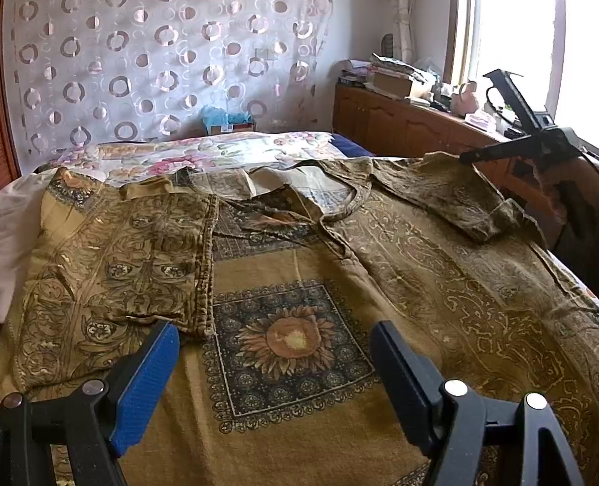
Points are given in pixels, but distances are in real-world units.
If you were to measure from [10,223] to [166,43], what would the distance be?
181.6cm

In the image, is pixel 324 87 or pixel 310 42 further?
pixel 324 87

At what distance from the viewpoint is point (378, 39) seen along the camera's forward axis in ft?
6.450

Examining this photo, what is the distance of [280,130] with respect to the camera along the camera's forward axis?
208.5cm

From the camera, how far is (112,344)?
0.489 feet

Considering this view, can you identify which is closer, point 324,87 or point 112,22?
point 112,22

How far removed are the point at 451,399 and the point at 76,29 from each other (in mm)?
2141

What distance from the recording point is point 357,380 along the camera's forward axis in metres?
0.157

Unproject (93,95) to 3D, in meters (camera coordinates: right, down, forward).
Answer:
(-1.224, -0.916, 1.415)

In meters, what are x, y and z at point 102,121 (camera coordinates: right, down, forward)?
(-1.205, -0.771, 1.528)

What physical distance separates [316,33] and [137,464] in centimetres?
228.9

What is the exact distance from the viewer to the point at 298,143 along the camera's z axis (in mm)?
1353

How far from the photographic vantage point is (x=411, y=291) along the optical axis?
0.221 meters

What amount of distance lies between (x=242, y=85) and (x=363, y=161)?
1.721 m

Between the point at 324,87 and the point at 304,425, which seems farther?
the point at 324,87

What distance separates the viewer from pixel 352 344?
17.8cm

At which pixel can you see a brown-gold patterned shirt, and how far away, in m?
(292, 412), 0.138 m

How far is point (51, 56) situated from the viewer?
1.128 metres
